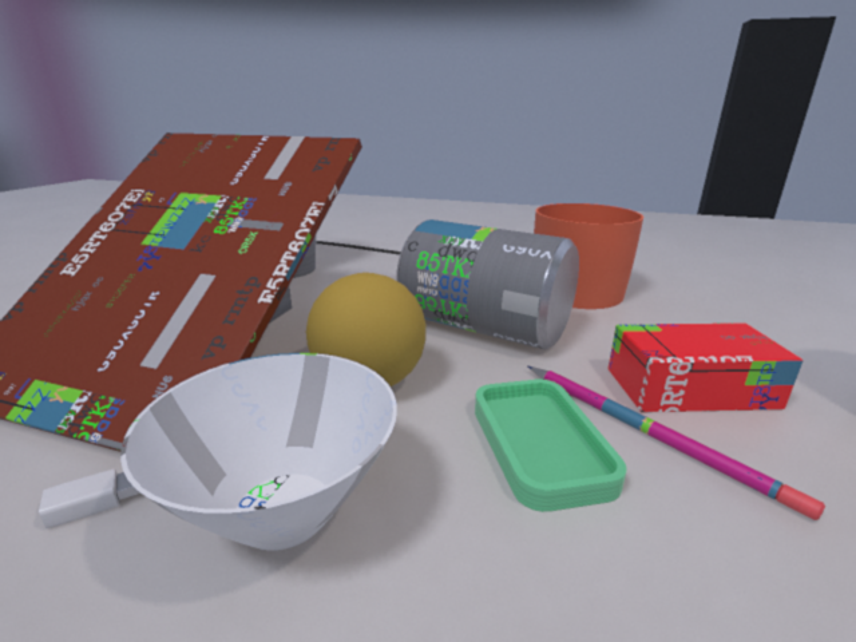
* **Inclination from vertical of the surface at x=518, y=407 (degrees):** 90°
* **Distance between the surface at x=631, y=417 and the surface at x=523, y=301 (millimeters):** 89 mm
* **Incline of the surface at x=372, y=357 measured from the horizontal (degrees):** 88°
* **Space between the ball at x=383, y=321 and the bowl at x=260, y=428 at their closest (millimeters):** 24 mm
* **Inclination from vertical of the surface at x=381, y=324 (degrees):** 30°
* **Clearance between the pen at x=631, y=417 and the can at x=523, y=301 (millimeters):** 17 mm
